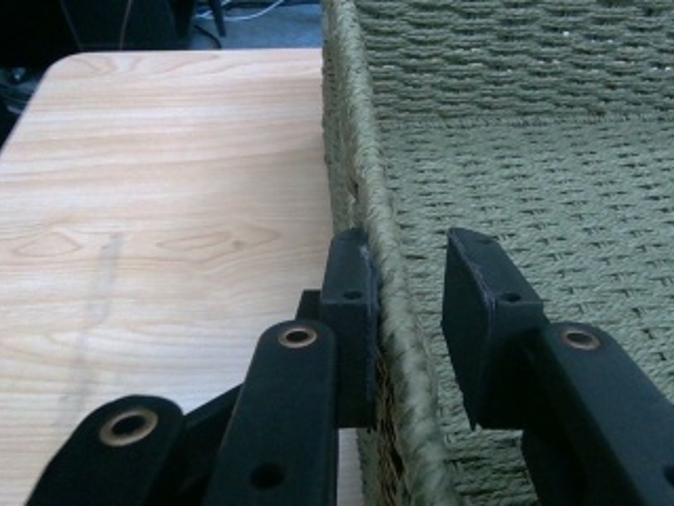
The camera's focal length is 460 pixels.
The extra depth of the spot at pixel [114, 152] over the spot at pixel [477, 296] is 20.7 cm.
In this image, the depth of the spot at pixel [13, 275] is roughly 23.0 cm.
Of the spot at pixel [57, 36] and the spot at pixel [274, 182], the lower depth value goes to the spot at pixel [274, 182].
